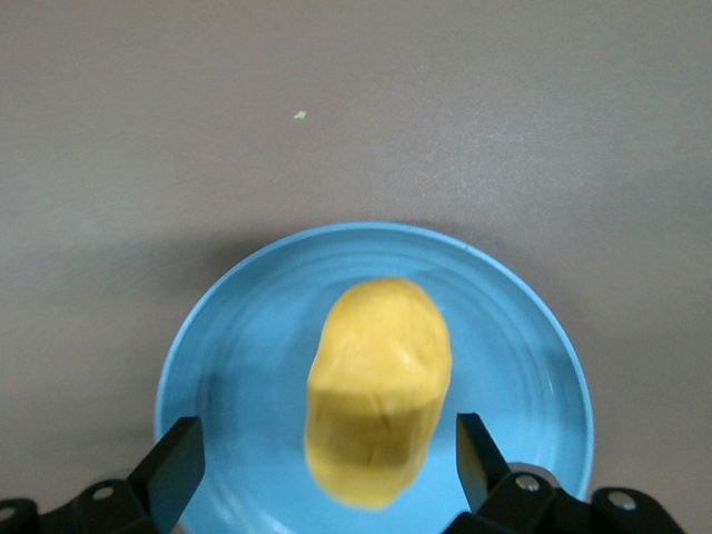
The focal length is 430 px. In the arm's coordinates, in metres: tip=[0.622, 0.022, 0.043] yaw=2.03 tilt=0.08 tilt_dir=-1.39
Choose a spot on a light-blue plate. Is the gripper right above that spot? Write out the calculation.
Light-blue plate: pixel (243, 349)
Going straight down, the gripper lands at: (330, 425)
Gap right in the picture ≈ -0.047 m
Gap up in the picture ≈ 0.017 m
Picture right, in the arm's axes = (cos(yaw), sin(yaw)) = (cos(2.03), sin(2.03)) = (-0.443, 0.896)
Picture up, in the arm's axes = (-sin(yaw), cos(yaw)) = (-0.896, -0.443)
Move = gap right × picture right + gap up × picture up = -0.047 × (-0.443, 0.896) + 0.017 × (-0.896, -0.443) = (0.006, -0.050) m
Target = tip + move = (0.622, 0.022) + (0.006, -0.050) = (0.628, -0.028) m
Length of the move = √(0.006² + (-0.050)²) = 0.050 m
Lined up (within 0.02 m)? 0.050 ≥ 0.02, so no
